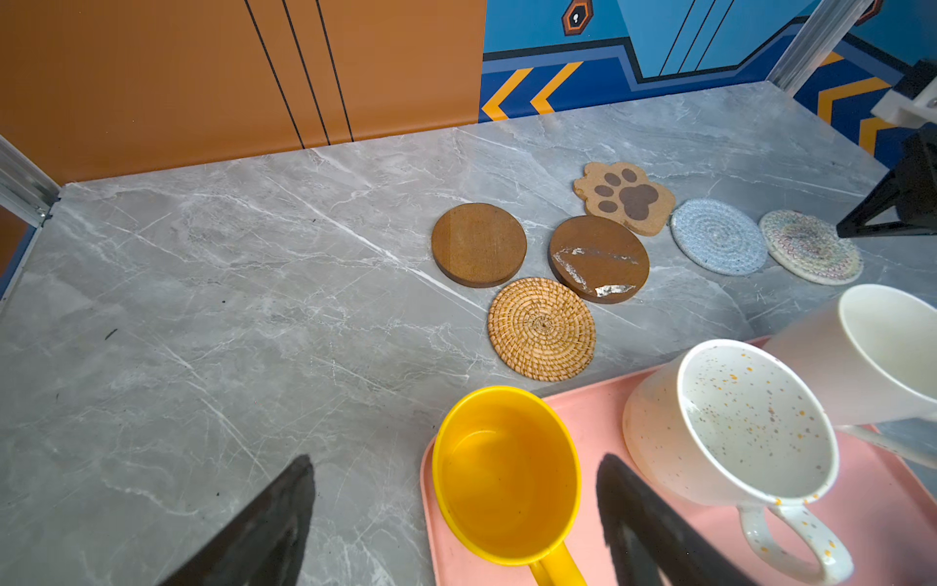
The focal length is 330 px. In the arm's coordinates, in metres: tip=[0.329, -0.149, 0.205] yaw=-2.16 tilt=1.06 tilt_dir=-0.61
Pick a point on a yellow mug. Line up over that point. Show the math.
Yellow mug: at (505, 460)
Where the gripper would land: (447, 500)
Error right in the picture ≈ 0.049 m
Error up in the picture ≈ 0.030 m
Picture right, in the arm's axes = (cos(yaw), sin(yaw)) = (cos(-2.16), sin(-2.16)) = (-0.556, -0.831)
Picture up, in the arm's axes = (-sin(yaw), cos(yaw)) = (0.831, -0.556)
Move = error right · picture right + error up · picture up = 0.049 · (-0.556, -0.831) + 0.030 · (0.831, -0.556) = (-0.002, -0.057) m
New position = tip + move = (0.329, -0.149) + (-0.002, -0.057) = (0.327, -0.206) m
Distance to move = √((-0.002)² + (-0.057)²) = 0.057 m
Lined up before moving (within 0.02 m)? 0.057 ≥ 0.02, so no
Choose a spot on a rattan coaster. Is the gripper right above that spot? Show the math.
Rattan coaster: at (541, 326)
Where the gripper would land: (447, 500)
Error right in the picture ≈ 0.095 m
Error up in the picture ≈ 0.144 m
Picture right, in the arm's axes = (cos(yaw), sin(yaw)) = (cos(-2.16), sin(-2.16)) = (-0.556, -0.831)
Picture up, in the arm's axes = (-sin(yaw), cos(yaw)) = (0.831, -0.556)
Move = error right · picture right + error up · picture up = 0.095 · (-0.556, -0.831) + 0.144 · (0.831, -0.556) = (0.067, -0.159) m
New position = tip + move = (0.329, -0.149) + (0.067, -0.159) = (0.396, -0.308) m
Distance to move = √(0.067² + (-0.159)²) = 0.173 m
Lined up (within 0.02 m)? 0.173 ≥ 0.02, so no
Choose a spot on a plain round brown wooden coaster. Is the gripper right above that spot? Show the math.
Plain round brown wooden coaster: at (479, 240)
Where the gripper would land: (447, 500)
Error right in the picture ≈ 0.036 m
Error up in the picture ≈ 0.241 m
Picture right, in the arm's axes = (cos(yaw), sin(yaw)) = (cos(-2.16), sin(-2.16)) = (-0.556, -0.831)
Picture up, in the arm's axes = (-sin(yaw), cos(yaw)) = (0.831, -0.556)
Move = error right · picture right + error up · picture up = 0.036 · (-0.556, -0.831) + 0.241 · (0.831, -0.556) = (0.180, -0.164) m
New position = tip + move = (0.329, -0.149) + (0.180, -0.164) = (0.509, -0.313) m
Distance to move = √(0.180² + (-0.164)²) = 0.244 m
Lined up (within 0.02 m)? 0.244 ≥ 0.02, so no
